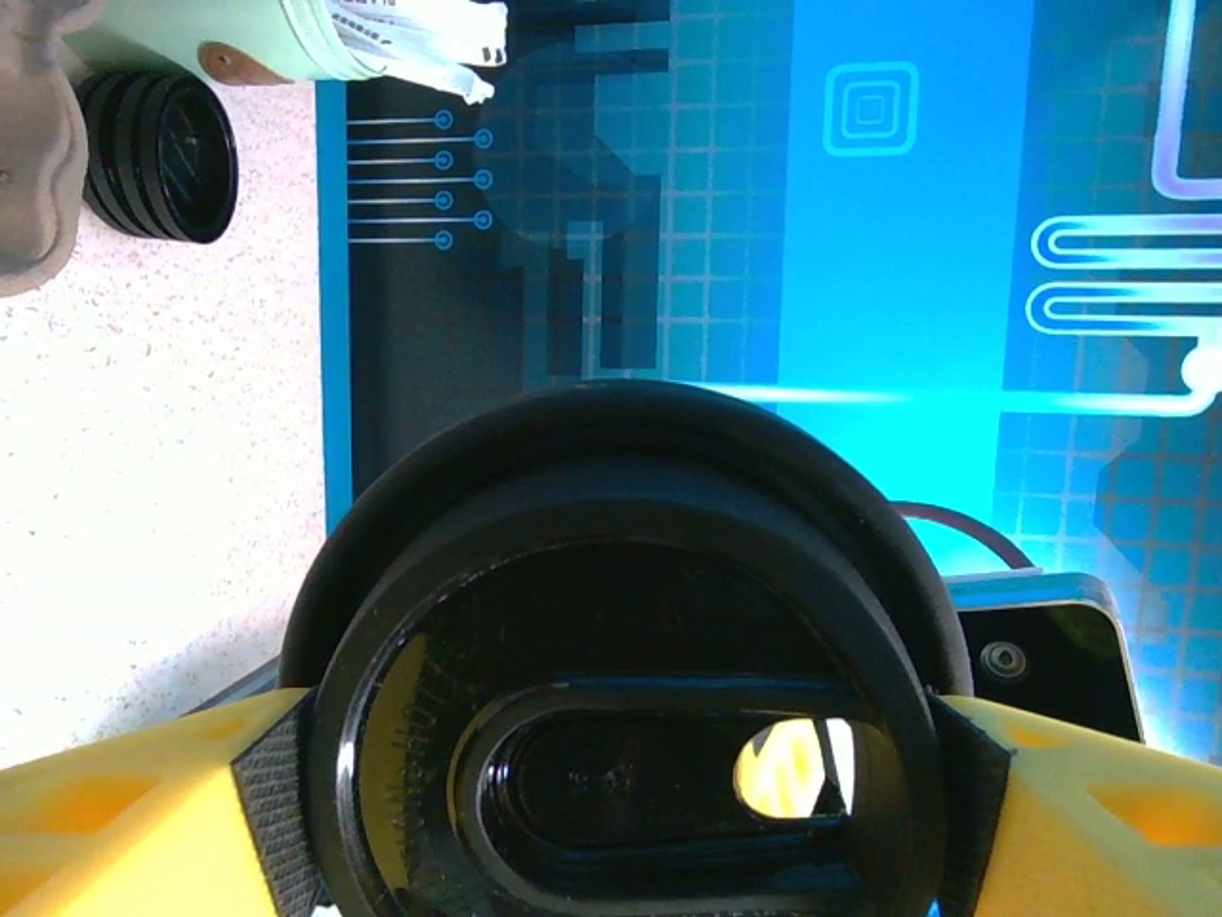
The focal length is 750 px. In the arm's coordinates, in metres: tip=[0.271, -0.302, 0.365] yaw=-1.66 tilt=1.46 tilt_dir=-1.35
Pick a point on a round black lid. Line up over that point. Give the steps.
Round black lid: at (611, 572)
Going straight down, the gripper lands at: (621, 730)
Offset right in the picture ≈ -0.007 m
Offset up in the picture ≈ 0.023 m
Picture right, in the arm's axes = (cos(yaw), sin(yaw)) = (cos(-1.66), sin(-1.66)) = (-0.089, -0.996)
Picture up, in the arm's axes = (-sin(yaw), cos(yaw)) = (0.996, -0.089)
Move = offset right × picture right + offset up × picture up = -0.007 × (-0.089, -0.996) + 0.023 × (0.996, -0.089) = (0.024, 0.005) m
Goal = tip + move = (0.271, -0.302) + (0.024, 0.005) = (0.295, -0.297) m
Distance to move = √(0.024² + 0.005²) = 0.025 m
Lined up before the move (within 0.02 m)? 0.025 ≥ 0.02, so no
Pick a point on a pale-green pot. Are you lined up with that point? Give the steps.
Pale-green pot: at (230, 35)
Going straight down, the gripper lands at: (621, 730)
Offset right in the picture ≈ 0.303 m (measured parallel to the ground, though from here the point appears left of the landing spot)
Offset up in the picture ≈ 0.206 m
Picture right, in the arm's axes = (cos(yaw), sin(yaw)) = (cos(-1.66), sin(-1.66)) = (-0.089, -0.996)
Picture up, in the arm's axes = (-sin(yaw), cos(yaw)) = (0.996, -0.089)
Move = offset right × picture right + offset up × picture up = 0.303 × (-0.089, -0.996) + 0.206 × (0.996, -0.089) = (0.178, -0.320) m
Goal = tip + move = (0.271, -0.302) + (0.178, -0.320) = (0.449, -0.622) m
Distance to move = √(0.178² + (-0.320)²) = 0.366 m
Lined up (within 0.02 m)? 0.366 ≥ 0.02, so no
